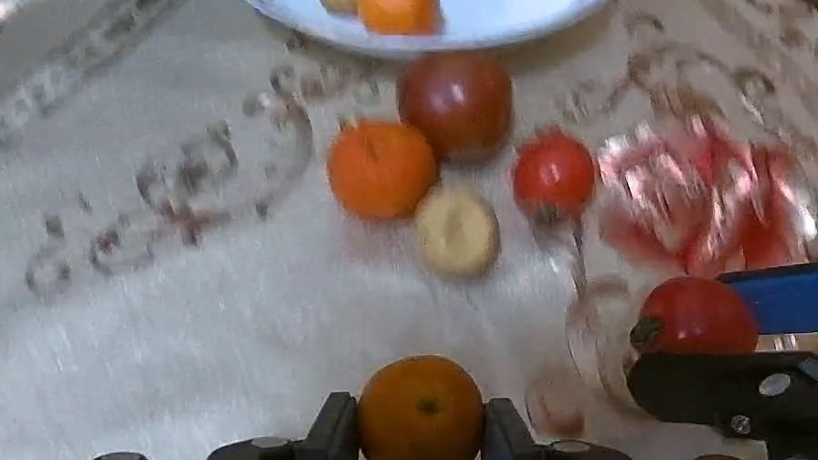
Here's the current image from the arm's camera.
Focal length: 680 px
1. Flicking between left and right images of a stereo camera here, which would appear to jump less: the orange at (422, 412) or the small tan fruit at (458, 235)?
the small tan fruit
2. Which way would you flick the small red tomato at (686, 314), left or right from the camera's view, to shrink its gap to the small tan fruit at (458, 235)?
left
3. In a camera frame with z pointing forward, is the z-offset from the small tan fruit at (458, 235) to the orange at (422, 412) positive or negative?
negative
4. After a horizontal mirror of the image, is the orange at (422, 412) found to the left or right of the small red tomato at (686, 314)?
right
